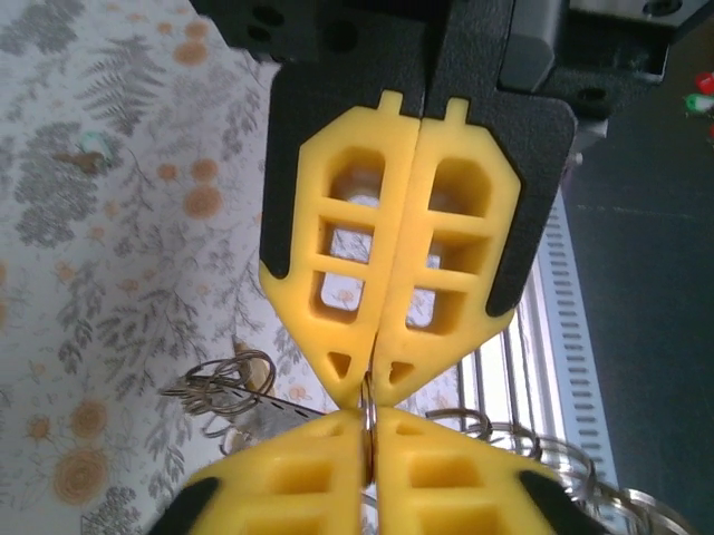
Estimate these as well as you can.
Operator: Is pixel 220,75 or is pixel 45,468 the farther one from the camera?
Robot: pixel 220,75
Operator: Can you tell if pixel 414,52 is more than 11 cm away from the camera? (yes/no)
Robot: No
Operator: is pixel 675,350 more distant from the lens than pixel 299,161
(yes/no)
Robot: Yes
Operator: Seen from the camera, which is farther off, pixel 392,217 or pixel 310,370?
Robot: pixel 310,370
Operator: Q: distance between pixel 220,75 and pixel 45,468 in centimetres?
Robot: 43.8
